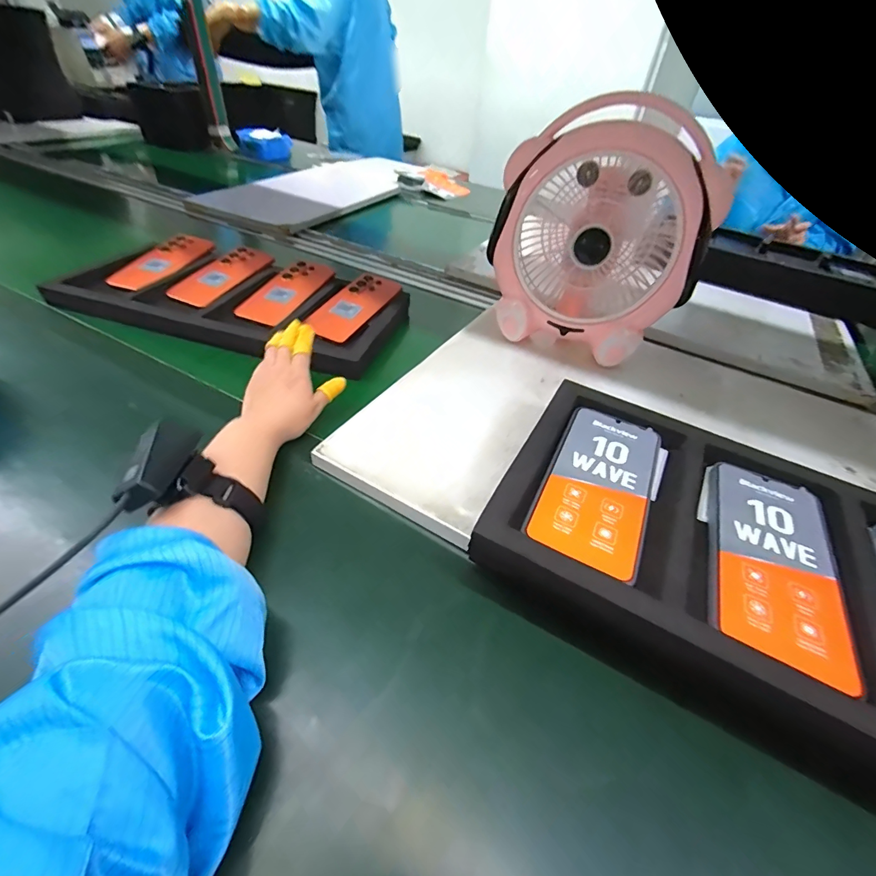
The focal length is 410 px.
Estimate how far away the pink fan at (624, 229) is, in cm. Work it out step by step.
Edge pixels: (610, 92), (610, 366)
Physical size across the view ≈ 35.7 cm
Apparent size = 366 - 92 = 274 px
Distance from the camera = focal length * physical size / apparent size = 410 * 35.7 / 274 = 53.4 cm
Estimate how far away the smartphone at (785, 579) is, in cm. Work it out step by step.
Edge pixels: (710, 467), (862, 697)
Physical size across the view ≈ 19.5 cm
Apparent size = sqrt((862 - 710)^2 + (697 - 467)^2) = 276 px
Distance from the camera = focal length * physical size / apparent size = 410 * 19.5 / 276 = 29.0 cm
